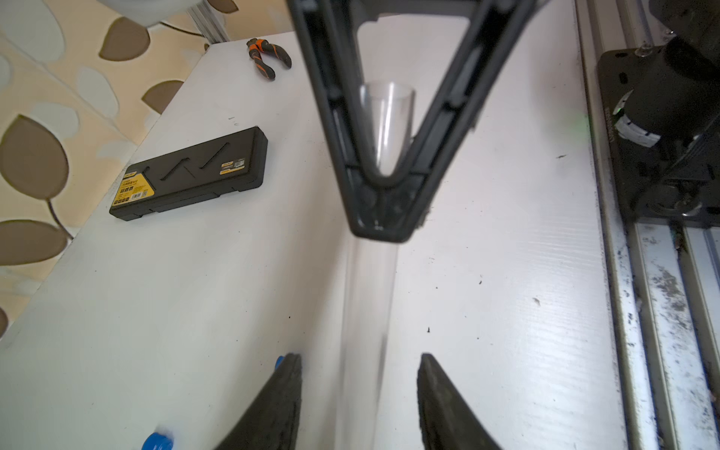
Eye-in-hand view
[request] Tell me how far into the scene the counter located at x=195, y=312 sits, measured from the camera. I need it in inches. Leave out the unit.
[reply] 11.3
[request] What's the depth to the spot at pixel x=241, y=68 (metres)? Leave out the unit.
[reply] 0.504
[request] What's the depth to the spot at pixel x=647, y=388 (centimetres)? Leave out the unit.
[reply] 16.9
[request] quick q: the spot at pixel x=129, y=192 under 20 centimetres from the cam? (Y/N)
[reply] N
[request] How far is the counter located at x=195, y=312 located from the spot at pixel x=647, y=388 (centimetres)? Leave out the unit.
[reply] 40.2
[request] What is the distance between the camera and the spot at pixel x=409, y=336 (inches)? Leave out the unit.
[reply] 8.6
